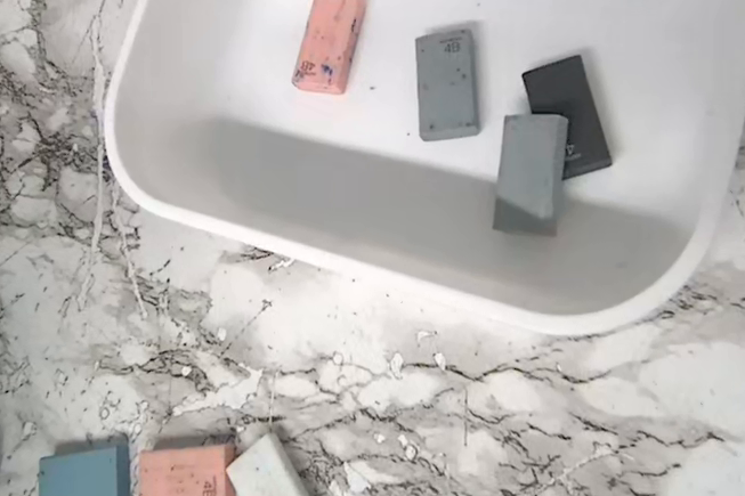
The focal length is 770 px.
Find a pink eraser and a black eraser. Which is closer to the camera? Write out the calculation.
Pink eraser: pixel (335, 15), depth ~ 37.3 cm
Black eraser: pixel (556, 87), depth ~ 32.0 cm
Comparison: 32.0 < 37.3
Closer to the camera: black eraser
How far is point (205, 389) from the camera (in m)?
0.357
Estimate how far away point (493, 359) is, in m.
0.311
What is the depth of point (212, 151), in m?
0.387
